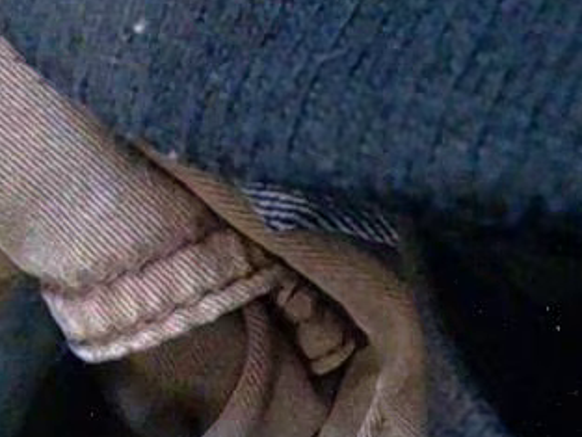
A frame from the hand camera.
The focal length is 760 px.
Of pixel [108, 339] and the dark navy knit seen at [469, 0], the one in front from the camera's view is the dark navy knit seen at [469, 0].
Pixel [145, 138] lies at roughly 5.5 centimeters from the camera.
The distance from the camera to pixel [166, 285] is 6.9 centimeters.
